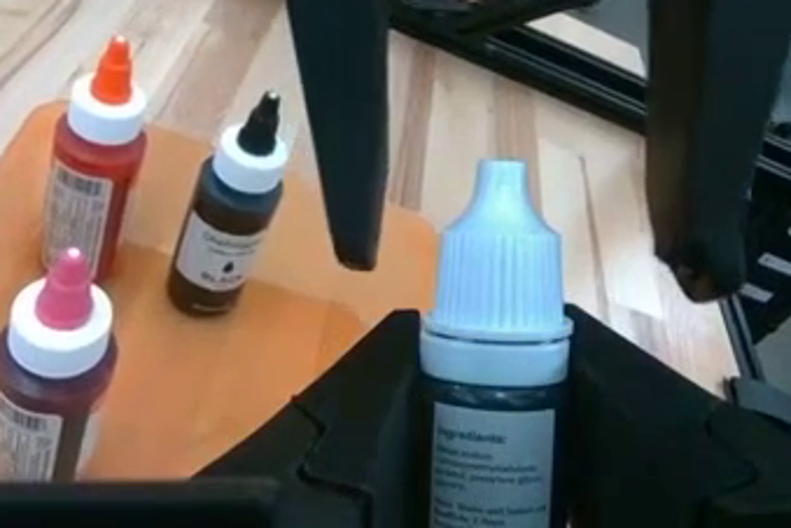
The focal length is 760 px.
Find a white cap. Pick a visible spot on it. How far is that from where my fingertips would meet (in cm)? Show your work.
Where the fingertips would meet: at (490, 346), depth ~ 11.0 cm
White cap: at (500, 274), depth ~ 8.7 cm
Ahead = object depth - fingertip depth = 8.7 - 11.0 = -2.3 cm
Right of the fingertips ~ -0.1 cm
Down from the fingertips ~ -1.2 cm
Straight-line distance = sqrt(ahead**2 + right**2 + down**2) = sqrt((-2.3)**2 + (-0.1)**2 + (-1.2)**2) = 2.6 cm
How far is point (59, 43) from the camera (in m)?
0.45
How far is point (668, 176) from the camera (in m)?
0.09
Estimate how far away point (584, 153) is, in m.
0.62
